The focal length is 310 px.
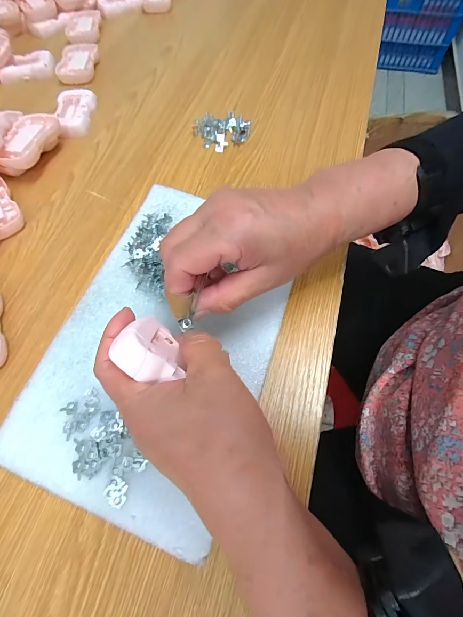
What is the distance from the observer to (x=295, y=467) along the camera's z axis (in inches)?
9.24

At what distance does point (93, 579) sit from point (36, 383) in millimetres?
150

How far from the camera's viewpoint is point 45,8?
0.559 metres

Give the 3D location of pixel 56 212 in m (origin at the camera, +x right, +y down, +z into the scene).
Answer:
(-0.208, -0.114, 0.368)

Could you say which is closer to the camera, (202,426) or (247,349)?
(202,426)

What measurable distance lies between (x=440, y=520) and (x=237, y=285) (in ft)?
0.705

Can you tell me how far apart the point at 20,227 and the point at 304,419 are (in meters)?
0.366

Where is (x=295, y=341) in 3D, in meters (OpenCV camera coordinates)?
(0.058, 0.030, 0.281)

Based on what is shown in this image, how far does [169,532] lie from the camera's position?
0.698 feet

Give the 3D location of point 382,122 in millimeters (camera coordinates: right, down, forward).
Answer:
(457, -562, 935)

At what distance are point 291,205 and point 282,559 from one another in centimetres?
19.0

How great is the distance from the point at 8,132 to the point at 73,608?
488mm

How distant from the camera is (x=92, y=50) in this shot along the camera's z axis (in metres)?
0.516

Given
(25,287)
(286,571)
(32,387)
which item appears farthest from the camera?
(25,287)

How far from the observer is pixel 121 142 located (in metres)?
0.421

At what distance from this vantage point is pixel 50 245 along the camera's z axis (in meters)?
0.342

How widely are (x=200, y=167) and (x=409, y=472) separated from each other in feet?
1.322

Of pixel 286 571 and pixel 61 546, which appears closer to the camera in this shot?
pixel 286 571

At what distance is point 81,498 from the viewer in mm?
222

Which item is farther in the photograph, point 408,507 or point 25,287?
point 25,287

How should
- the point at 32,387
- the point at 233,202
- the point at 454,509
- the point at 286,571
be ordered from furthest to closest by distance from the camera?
the point at 32,387 > the point at 454,509 > the point at 233,202 > the point at 286,571

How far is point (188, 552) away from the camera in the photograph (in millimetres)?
209

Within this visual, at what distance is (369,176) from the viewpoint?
226 millimetres
